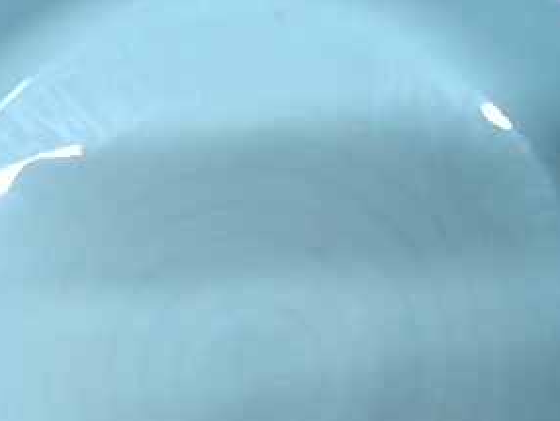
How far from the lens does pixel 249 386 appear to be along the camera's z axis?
157 mm

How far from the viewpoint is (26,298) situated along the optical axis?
14.9 cm

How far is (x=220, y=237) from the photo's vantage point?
15.5cm

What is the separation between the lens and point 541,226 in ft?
0.534

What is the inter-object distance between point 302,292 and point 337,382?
0.021 m

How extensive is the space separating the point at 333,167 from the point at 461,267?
1.33 inches

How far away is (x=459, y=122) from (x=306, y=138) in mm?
31

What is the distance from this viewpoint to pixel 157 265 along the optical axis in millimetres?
153

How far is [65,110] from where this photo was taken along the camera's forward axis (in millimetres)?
149

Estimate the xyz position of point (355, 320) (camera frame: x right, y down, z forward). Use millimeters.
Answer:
(15, 23, 160)

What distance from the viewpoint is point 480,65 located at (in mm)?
158

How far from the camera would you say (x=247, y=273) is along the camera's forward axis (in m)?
0.156

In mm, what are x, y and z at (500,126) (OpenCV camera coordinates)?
(43, -16, 160)

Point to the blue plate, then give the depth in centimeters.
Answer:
(261,61), 15.4 centimeters

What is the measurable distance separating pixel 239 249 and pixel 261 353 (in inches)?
0.88
